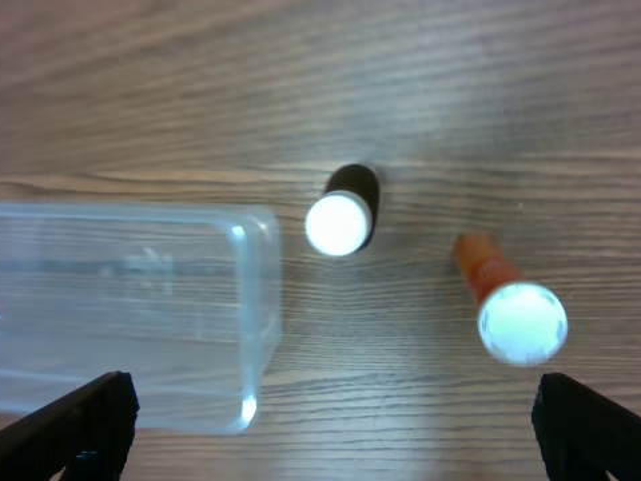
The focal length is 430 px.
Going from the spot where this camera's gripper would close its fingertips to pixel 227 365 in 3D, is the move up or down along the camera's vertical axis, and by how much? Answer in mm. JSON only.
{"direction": "down", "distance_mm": 70}

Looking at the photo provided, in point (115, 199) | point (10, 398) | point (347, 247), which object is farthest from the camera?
point (115, 199)

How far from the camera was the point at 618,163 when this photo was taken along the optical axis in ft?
0.913

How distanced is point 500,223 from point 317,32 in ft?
0.602

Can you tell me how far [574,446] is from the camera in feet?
0.259

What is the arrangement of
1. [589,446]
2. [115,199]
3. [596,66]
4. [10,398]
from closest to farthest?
1. [589,446]
2. [596,66]
3. [10,398]
4. [115,199]

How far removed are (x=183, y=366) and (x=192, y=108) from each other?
0.694ft

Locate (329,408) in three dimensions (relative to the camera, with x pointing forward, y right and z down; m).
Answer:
(0.353, 0.007, 0.137)

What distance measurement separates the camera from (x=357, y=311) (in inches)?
13.08

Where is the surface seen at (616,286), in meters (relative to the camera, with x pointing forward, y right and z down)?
(0.293, 0.205, 0.032)

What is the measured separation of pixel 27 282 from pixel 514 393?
416 millimetres

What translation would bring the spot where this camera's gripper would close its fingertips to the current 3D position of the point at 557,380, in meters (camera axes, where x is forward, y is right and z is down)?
(-0.009, 0.046, -0.006)

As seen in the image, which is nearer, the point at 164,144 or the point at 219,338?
the point at 164,144

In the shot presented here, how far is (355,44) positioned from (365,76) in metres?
0.022

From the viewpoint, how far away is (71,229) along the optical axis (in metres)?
0.363

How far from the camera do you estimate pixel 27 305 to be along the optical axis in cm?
38.8

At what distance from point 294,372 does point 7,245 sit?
27.3 cm

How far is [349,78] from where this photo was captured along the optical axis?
0.299 metres

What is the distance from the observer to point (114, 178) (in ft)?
1.139

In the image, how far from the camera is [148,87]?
32.7 centimetres

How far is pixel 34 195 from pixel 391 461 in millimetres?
370

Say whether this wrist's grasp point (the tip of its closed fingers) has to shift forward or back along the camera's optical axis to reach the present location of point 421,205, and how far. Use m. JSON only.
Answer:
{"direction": "forward", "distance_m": 0.212}

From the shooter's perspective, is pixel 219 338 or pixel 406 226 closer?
pixel 406 226

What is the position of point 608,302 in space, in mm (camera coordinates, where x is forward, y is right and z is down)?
(296, 201, 43)

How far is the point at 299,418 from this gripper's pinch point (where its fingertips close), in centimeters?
28.9

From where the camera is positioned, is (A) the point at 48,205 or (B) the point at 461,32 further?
(A) the point at 48,205

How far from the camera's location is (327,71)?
11.85 inches
